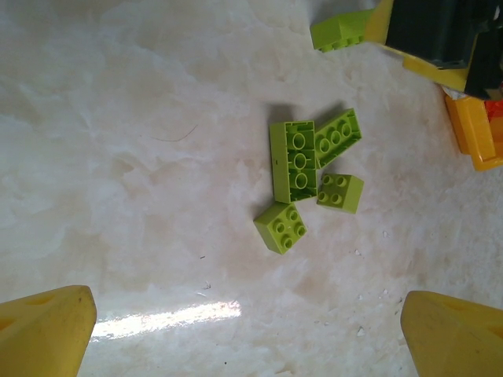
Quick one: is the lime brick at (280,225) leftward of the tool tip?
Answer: No
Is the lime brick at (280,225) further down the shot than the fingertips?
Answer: No.
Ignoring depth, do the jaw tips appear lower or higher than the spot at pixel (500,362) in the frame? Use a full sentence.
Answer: In the frame, the jaw tips appear higher than the spot at pixel (500,362).
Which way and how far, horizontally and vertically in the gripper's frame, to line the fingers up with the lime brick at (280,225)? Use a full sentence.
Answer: It's 2.5 cm right and 6.1 cm down in the gripper's frame.
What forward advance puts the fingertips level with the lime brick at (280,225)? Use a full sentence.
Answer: In the pointing direction, the distance still to close between the jaws and the lime brick at (280,225) is 14.1 cm.
